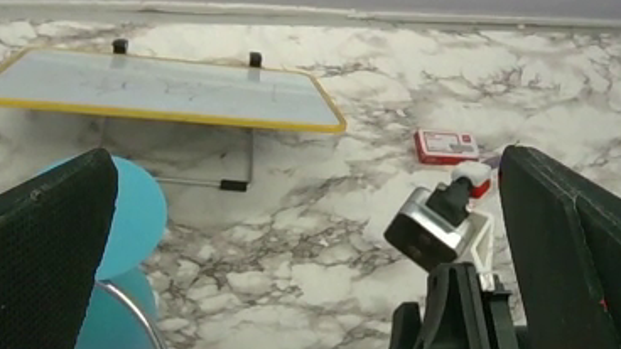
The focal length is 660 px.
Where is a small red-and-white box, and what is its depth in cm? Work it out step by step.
Location: (444, 147)
Opposite edges: (415, 147), (478, 147)
Span in the image = 478 - 415 = 63 px
Physical span: about 7.5 cm
Depth = focal length * physical span / span in the image = 660 * 7.5 / 63 = 78.6 cm
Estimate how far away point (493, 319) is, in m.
0.308
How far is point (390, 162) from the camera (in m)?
0.728
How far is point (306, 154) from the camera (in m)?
0.706
